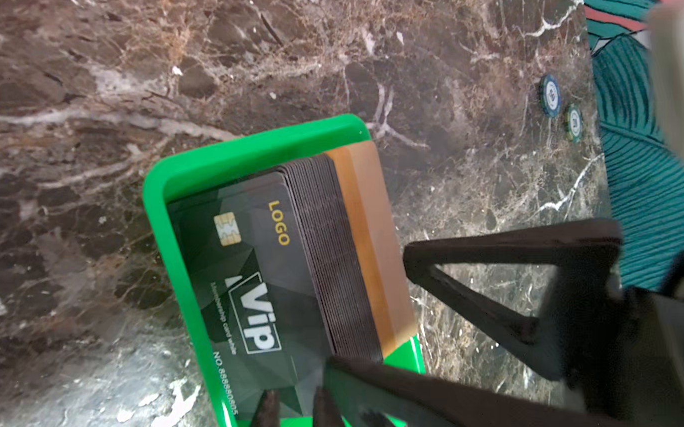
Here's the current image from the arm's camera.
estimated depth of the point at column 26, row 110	3.9in
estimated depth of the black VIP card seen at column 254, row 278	4.8in
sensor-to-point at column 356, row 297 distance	5.4in
